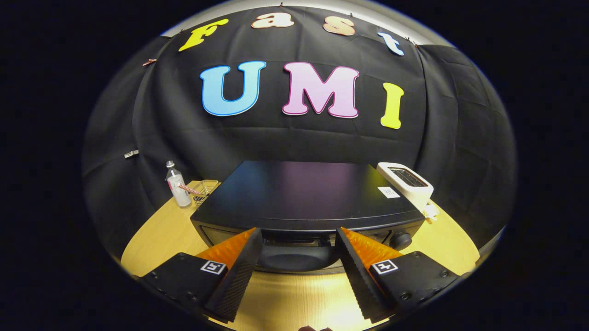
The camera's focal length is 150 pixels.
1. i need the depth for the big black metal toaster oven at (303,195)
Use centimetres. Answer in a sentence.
The depth of the big black metal toaster oven at (303,195) is 21.2cm.
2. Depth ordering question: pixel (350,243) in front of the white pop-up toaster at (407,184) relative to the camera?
Yes.
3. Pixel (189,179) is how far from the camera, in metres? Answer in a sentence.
Pixel (189,179) sits 0.673m from the camera.
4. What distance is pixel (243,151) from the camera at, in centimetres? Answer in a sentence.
From the viewpoint of this photo, pixel (243,151) is 66.7cm away.
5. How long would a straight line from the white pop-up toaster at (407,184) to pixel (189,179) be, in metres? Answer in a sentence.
From the white pop-up toaster at (407,184) to pixel (189,179) it is 0.957m.
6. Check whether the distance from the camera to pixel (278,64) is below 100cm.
Yes.
